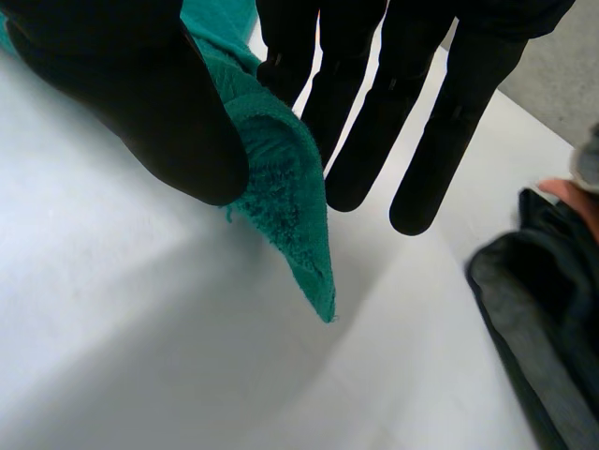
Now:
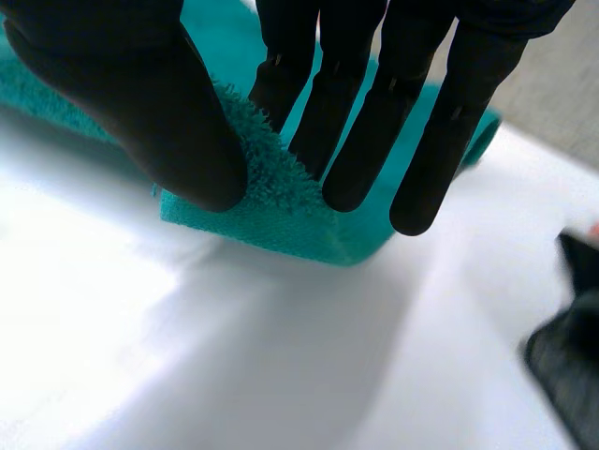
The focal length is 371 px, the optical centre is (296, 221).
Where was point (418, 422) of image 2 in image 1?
[381, 295]
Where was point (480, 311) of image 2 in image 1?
[440, 234]
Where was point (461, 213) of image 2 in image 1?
hidden
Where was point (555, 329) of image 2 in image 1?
[493, 250]
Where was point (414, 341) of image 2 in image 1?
[386, 246]
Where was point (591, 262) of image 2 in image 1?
[539, 211]
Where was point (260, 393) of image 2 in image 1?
[274, 262]
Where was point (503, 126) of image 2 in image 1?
[499, 88]
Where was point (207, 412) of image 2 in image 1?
[239, 267]
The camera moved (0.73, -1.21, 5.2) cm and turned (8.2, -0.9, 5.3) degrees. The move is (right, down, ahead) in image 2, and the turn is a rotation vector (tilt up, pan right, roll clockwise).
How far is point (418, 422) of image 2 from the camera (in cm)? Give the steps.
In image 1: (381, 295)
Lens distortion: small
With the camera's turn undone = (381, 295) rotated by (-8.2, 0.9, -5.3) degrees = (400, 344)
Parallax in y = 344 − 422 = -78 px
Pixels from centre = 344 − 221 = 123 px
Depth = (focal length × move down − pixels from centre × move ahead) ÷ parallax = (371 × (-1.21) − 123 × 5.2) ÷ (-78) = (-448.91 − 639.6) ÷ (-78) = -1088.51 ÷ (-78) = 14.0 cm
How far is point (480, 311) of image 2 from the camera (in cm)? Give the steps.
In image 1: (440, 234)
Lens distortion: small
With the camera's turn undone = (440, 234) rotated by (-8.2, 0.9, -5.3) degrees = (452, 274)
Parallax in y = 274 − 311 = -37 px
Pixels from centre = 274 − 221 = 53 px
Depth = (focal length × move down − pixels from centre × move ahead) ÷ parallax = (371 × (-1.21) − 53 × 5.2) ÷ (-37) = (-448.91 − 275.6) ÷ (-37) = -724.51 ÷ (-37) = 19.6 cm
